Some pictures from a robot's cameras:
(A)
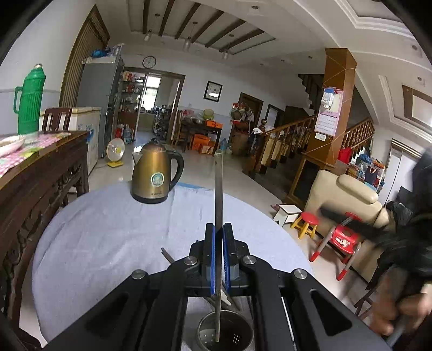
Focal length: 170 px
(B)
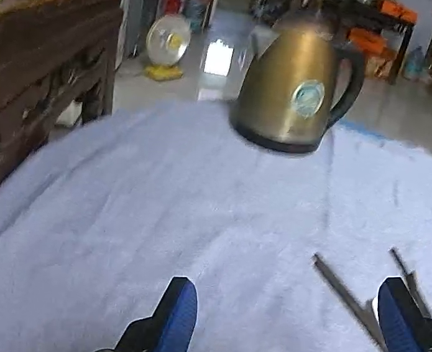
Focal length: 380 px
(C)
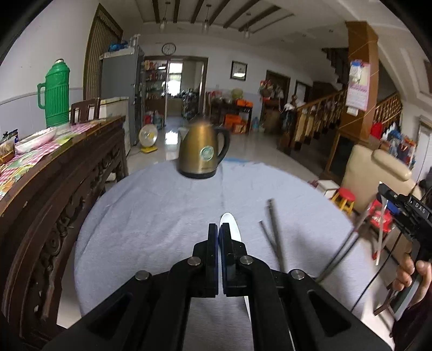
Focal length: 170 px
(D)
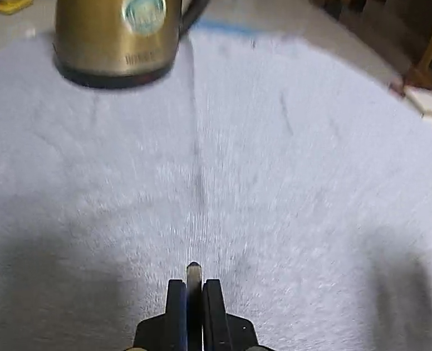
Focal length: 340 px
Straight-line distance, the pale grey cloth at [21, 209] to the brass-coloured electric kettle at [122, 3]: 0.23 m.
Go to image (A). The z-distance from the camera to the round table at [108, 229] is 0.40 m.
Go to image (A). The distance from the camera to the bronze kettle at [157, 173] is 0.57 m.
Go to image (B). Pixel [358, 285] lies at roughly 0.38 m from the camera.
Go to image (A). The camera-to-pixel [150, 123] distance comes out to 4.38 m.
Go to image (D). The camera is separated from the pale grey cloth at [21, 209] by 0.26 m.
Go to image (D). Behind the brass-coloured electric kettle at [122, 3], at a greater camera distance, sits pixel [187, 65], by 0.12 m.
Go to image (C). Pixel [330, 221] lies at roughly 0.46 m from the camera.
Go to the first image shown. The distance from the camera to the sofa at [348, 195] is 1.37 m.
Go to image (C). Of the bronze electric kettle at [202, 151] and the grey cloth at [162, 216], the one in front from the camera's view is the grey cloth.
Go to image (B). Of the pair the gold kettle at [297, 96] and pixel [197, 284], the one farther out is the gold kettle at [297, 96].
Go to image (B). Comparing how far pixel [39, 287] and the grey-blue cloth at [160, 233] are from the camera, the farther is the grey-blue cloth at [160, 233].
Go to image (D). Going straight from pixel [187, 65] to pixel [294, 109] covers 0.15 m.
